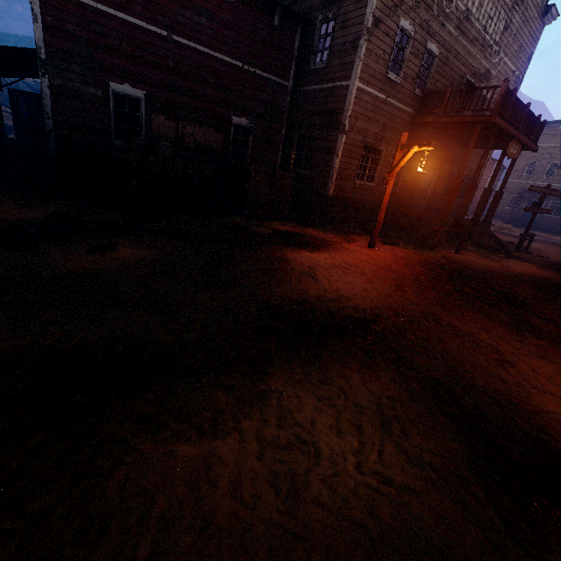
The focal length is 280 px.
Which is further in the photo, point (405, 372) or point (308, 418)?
point (405, 372)

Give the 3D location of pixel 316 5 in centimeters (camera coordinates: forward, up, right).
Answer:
(1068, 1046, 135)

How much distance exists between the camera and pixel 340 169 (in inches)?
431

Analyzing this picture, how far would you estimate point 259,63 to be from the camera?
409 inches

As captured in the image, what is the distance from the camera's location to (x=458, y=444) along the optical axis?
2.42 meters

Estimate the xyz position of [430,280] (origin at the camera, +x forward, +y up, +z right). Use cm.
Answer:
(686, -1, 367)

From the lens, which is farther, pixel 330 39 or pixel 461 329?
pixel 330 39

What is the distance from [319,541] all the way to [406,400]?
163cm

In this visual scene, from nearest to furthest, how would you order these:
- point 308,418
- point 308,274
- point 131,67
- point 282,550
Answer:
point 282,550 → point 308,418 → point 308,274 → point 131,67

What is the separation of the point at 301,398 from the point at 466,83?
706 inches

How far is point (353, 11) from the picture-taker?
31.0 ft

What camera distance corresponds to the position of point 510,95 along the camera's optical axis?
406 inches

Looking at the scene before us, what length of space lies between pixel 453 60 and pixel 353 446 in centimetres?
1647

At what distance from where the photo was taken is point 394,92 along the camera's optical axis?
36.0ft

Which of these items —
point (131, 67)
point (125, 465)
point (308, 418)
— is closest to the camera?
point (125, 465)

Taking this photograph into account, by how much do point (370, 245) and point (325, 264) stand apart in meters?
3.11

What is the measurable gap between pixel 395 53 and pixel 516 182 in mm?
28233

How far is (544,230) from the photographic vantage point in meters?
31.8

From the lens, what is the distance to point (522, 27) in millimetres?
14484

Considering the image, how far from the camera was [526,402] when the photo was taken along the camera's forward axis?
3.13 meters

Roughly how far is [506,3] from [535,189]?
8.68 metres

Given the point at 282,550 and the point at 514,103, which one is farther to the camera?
the point at 514,103

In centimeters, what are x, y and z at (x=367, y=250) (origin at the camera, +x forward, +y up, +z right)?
(877, 95, 273)
